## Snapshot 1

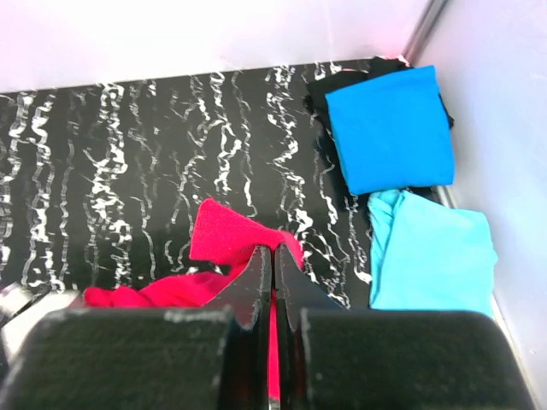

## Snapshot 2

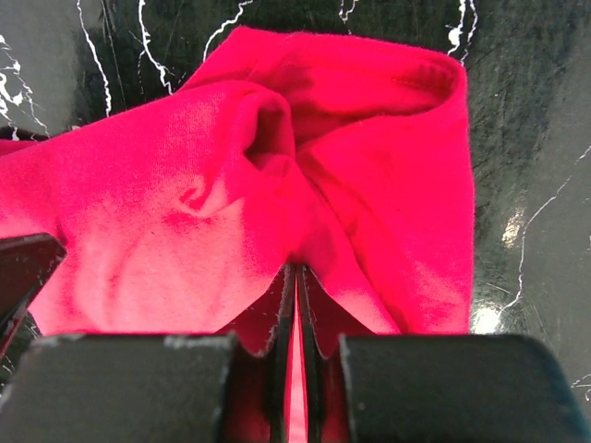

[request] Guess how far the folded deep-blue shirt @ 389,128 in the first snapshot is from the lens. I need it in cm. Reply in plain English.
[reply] 57.6 cm.
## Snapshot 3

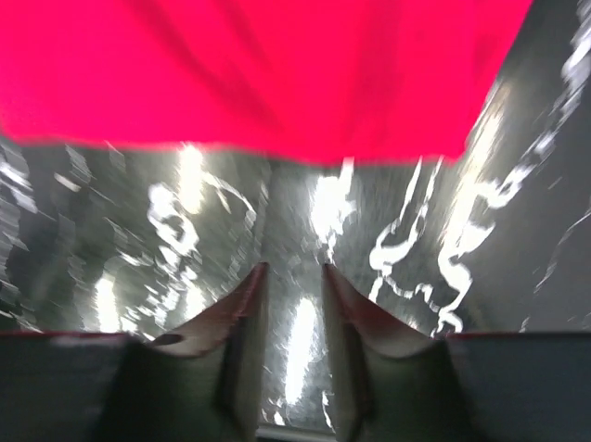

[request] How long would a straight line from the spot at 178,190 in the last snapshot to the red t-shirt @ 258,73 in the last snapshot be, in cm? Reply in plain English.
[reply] roughly 8.0 cm
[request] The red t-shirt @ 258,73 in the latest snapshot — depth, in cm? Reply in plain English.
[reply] About 16.8 cm.
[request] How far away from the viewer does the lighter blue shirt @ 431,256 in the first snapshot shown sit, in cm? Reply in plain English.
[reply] The camera is 54.0 cm from the lighter blue shirt @ 431,256 in the first snapshot shown.
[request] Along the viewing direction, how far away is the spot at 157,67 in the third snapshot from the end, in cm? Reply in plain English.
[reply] The camera is 66.9 cm from the spot at 157,67 in the third snapshot from the end.
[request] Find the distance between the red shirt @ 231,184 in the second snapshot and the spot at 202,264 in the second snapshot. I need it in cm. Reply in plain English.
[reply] Best guess: 4.5 cm.
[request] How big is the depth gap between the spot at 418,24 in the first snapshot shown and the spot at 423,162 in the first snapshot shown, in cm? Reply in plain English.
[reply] The spot at 418,24 in the first snapshot shown is farther by 9.3 cm.
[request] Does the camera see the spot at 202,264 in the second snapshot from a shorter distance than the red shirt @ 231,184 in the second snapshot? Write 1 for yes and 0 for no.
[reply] 0
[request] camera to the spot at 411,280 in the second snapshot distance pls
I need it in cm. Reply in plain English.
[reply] 14.4 cm.
